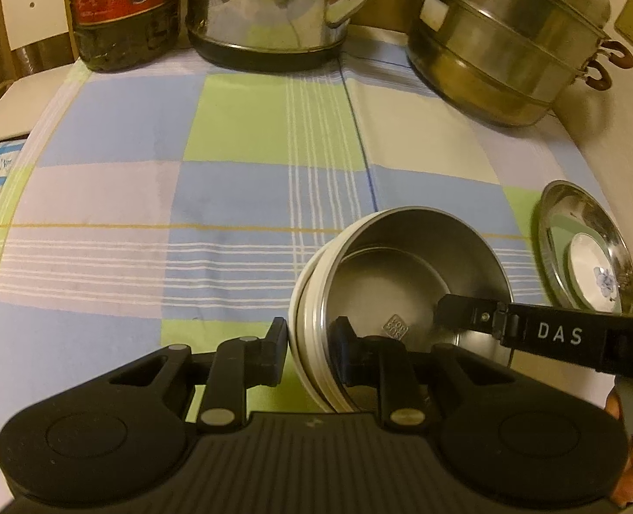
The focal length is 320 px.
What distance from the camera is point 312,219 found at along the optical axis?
0.266m

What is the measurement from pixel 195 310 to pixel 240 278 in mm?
41

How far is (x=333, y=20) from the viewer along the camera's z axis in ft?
0.986

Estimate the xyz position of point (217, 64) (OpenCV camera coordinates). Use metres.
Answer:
(-0.124, -0.239, 0.341)

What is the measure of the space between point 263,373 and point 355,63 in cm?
42.6

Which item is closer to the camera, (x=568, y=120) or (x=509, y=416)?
(x=509, y=416)

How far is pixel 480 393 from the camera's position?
0.065m

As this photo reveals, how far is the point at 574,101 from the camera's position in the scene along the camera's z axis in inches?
16.82

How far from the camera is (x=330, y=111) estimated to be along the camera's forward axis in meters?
0.333

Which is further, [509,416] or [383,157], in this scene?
[383,157]

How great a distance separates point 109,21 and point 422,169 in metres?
0.401

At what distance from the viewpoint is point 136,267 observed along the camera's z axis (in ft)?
0.718

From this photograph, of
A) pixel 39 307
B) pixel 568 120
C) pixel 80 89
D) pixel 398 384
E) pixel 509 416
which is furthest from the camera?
pixel 568 120

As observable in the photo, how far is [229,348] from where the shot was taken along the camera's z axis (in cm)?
9.7

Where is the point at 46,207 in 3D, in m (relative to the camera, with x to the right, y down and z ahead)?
(-0.249, -0.043, 0.219)

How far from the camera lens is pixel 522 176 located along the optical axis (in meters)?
0.349

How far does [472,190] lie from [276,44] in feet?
0.914

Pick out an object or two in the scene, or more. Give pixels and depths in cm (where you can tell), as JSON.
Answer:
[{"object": "stacked steel steamer pot", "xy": [504, 49], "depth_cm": 27.6}, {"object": "steel plate", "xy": [600, 214]}, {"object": "steel-lined bowl", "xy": [409, 275], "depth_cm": 19.2}, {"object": "oil bottle", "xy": [126, 18], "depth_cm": 25.1}, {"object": "shiny kettle", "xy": [270, 14], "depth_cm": 28.7}, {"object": "checked cloth", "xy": [235, 188], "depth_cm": 26.7}]
